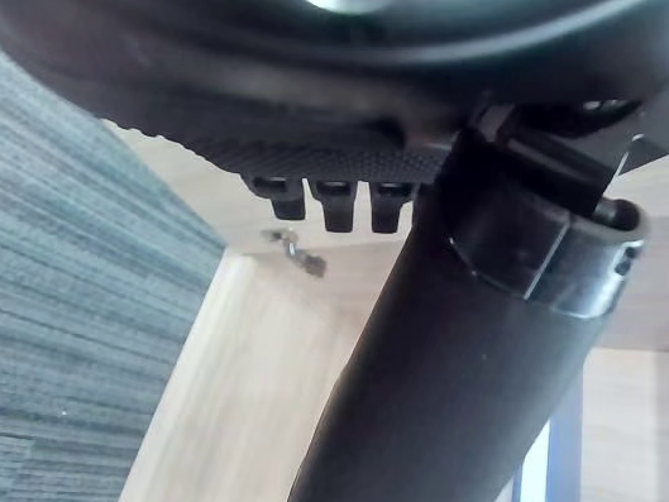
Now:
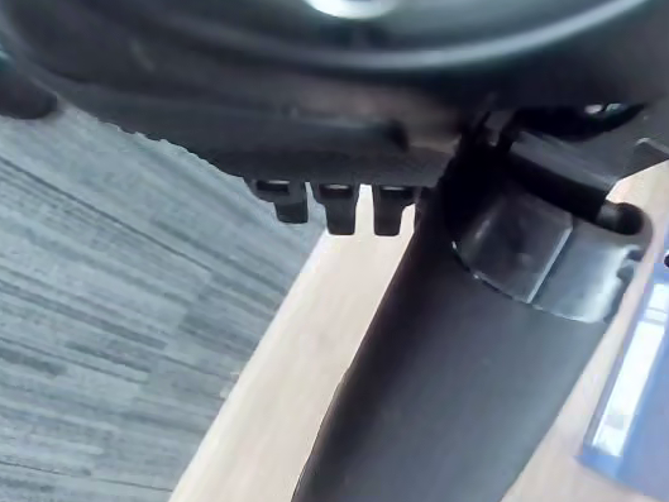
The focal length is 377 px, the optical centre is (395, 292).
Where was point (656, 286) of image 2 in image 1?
hidden
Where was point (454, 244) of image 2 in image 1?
on the gripper
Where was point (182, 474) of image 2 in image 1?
out of view
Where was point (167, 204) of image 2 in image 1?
out of view
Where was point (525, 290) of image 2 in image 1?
moved
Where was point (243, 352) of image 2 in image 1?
out of view
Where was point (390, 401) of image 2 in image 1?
on the gripper
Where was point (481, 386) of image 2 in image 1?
moved
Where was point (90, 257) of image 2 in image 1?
out of view
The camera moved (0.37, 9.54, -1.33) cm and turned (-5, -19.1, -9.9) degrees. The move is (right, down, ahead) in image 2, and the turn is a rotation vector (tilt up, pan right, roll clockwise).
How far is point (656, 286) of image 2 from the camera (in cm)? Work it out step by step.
Match in image 1: hidden, so can't triangulate
Depth by eye ≈ 39.8 cm
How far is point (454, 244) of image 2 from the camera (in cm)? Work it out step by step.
Match in image 1: it moves with the camera, so can't triangulate
Depth by eye ≈ 4.6 cm
